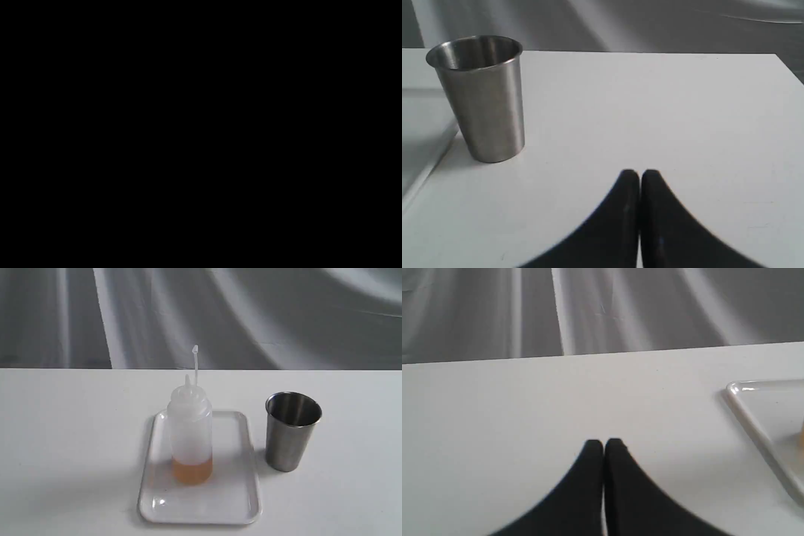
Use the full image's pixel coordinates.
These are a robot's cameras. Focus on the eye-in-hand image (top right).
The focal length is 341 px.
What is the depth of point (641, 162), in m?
0.411
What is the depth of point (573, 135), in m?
0.446
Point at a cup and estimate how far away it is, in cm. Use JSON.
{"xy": [482, 100], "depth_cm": 34.2}
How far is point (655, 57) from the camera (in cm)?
69.1
